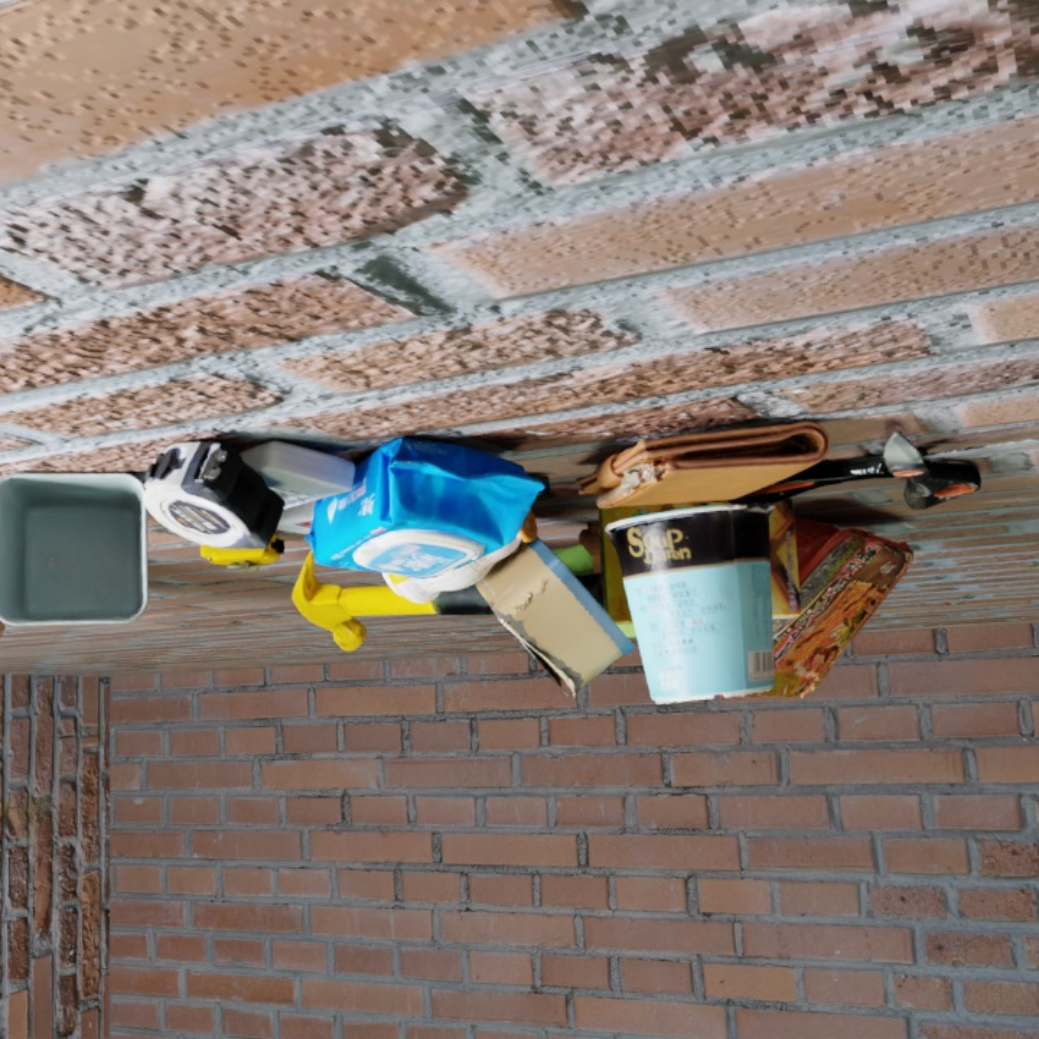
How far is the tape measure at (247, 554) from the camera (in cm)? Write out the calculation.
Edge pixels: (201, 556), (284, 544)
Physical span ≈ 6.7 cm
Span in pixels = √((284 - 201)² + (556 - 544)²) = 84 px
Focal length ≈ 1320 px
Depth = focal length × physical span / span in pixels = 1320 × 6.7 / 84 = 105.3 cm
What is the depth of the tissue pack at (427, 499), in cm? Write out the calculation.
Edge pixels: (319, 500), (521, 525)
Physical span ≈ 11.9 cm
Span in pixels = √((521 - 319)² + (525 - 500)²) = 204 px
Depth = focal length × physical span / span in pixels = 1320 × 11.9 / 204 = 77.0 cm
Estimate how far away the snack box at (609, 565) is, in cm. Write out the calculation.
Edge pixels: (594, 565), (798, 548)
Physical span ≈ 14.9 cm
Span in pixels = √((798 - 594)² + (565 - 548)²) = 205 px
Depth = focal length × physical span / span in pixels = 1320 × 14.9 / 205 = 95.9 cm
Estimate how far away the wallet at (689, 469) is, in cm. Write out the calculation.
Edge pixels: (581, 481), (826, 453)
Physical span ≈ 14.1 cm
Span in pixels = √((826 - 581)² + (481 - 453)²) = 247 px
Depth = focal length × physical span / span in pixels = 1320 × 14.1 / 247 = 75.4 cm
